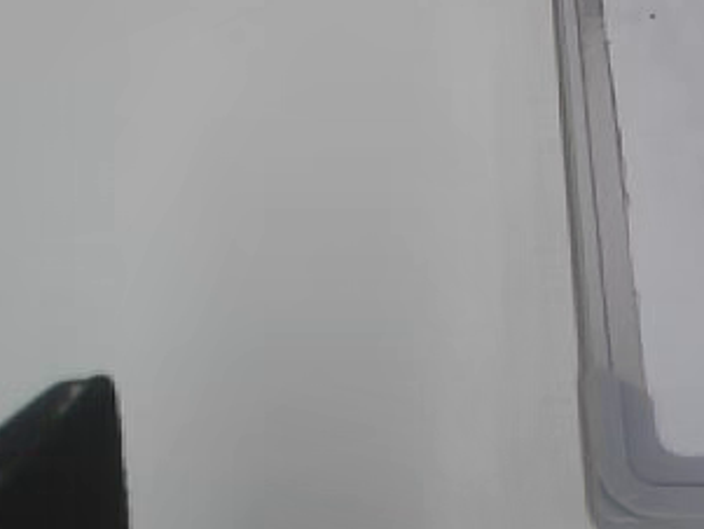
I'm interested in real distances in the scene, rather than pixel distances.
**Question:** need distance the point at (653, 328) to the point at (192, 352)
**Answer:** Somewhere around 6 inches.

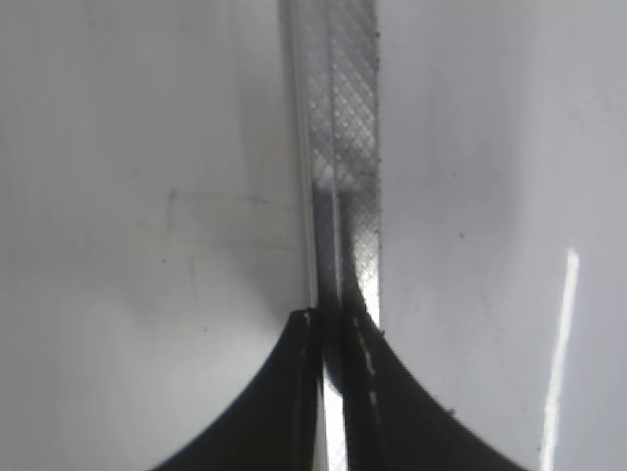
**Question:** need distance the point at (265, 343) to the point at (102, 33)
**Answer:** Somewhere around 3 inches.

